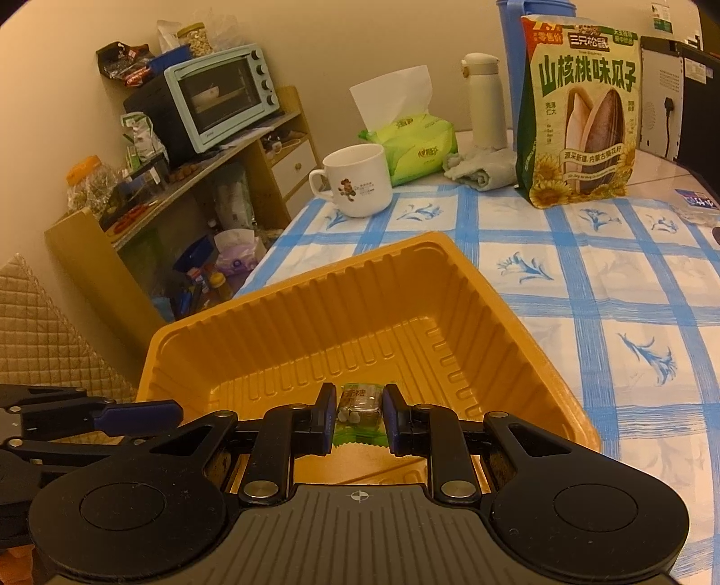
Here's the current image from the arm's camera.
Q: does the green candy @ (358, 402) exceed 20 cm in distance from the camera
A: nope
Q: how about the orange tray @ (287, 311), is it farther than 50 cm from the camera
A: nope
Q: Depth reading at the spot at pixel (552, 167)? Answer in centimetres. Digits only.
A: 33.5
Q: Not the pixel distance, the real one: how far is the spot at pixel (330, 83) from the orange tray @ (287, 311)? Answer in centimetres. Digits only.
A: 109.1
